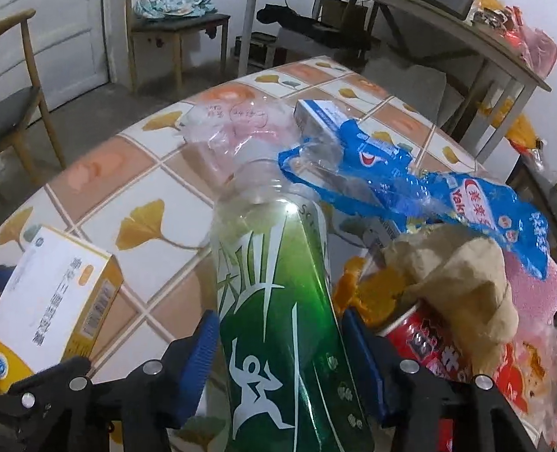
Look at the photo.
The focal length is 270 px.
### the spot at (415, 262) further from lens than the green bottle at (282, 332)
yep

### the spot at (250, 83) further from lens than the spot at (211, 169)
yep

### the spot at (298, 111) further from lens than the spot at (426, 74)
nope

### the spot at (222, 323) further from lens than the spot at (94, 190)
nope

### Determine the distance from the green bottle at (282, 332) to the spot at (211, 169). I need it in m. No need to be exact.
Just about 0.17 m.

### Roughly how far is the spot at (415, 262) from the spot at (298, 111) in the actual scene in m? No need to be exact.
Somewhere around 0.22 m.

